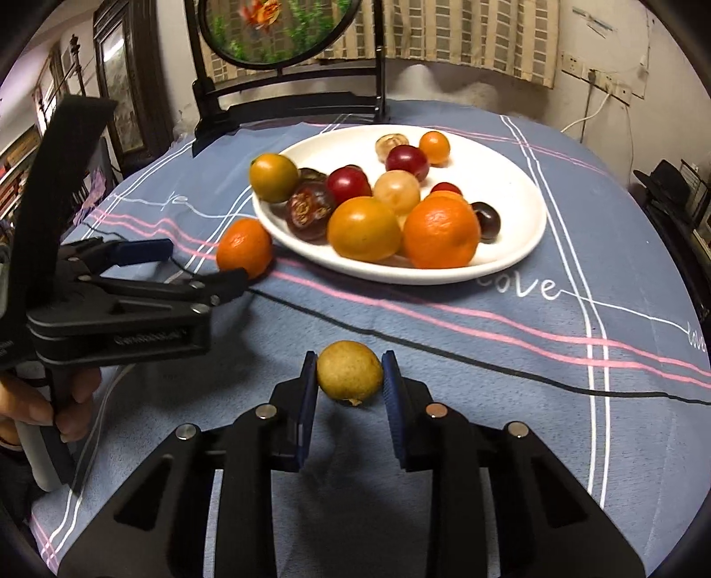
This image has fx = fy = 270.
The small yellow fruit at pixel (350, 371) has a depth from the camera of 105 mm.
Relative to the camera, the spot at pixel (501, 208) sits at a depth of 211 mm.
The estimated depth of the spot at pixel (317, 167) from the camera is 272 mm.
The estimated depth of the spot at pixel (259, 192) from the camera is 181 mm.
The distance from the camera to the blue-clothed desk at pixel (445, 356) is 135 mm.
